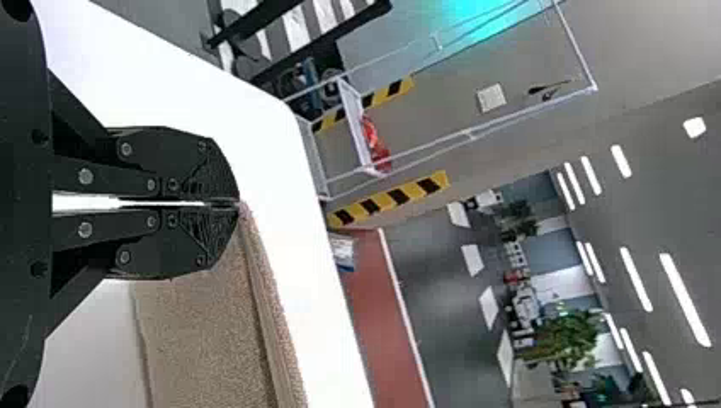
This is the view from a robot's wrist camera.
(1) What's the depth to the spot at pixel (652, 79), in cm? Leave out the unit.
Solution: 168
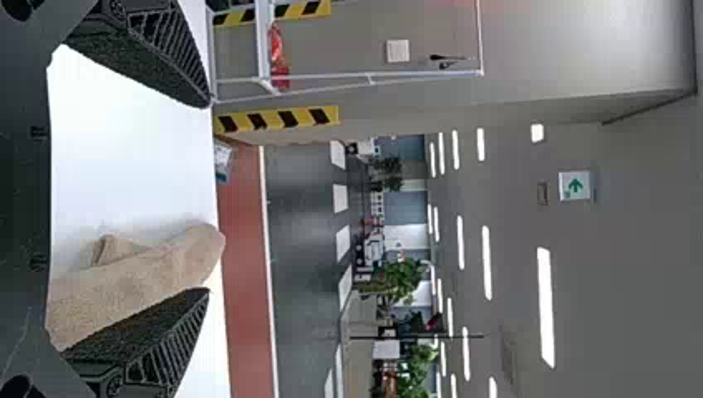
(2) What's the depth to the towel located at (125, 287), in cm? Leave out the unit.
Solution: 31
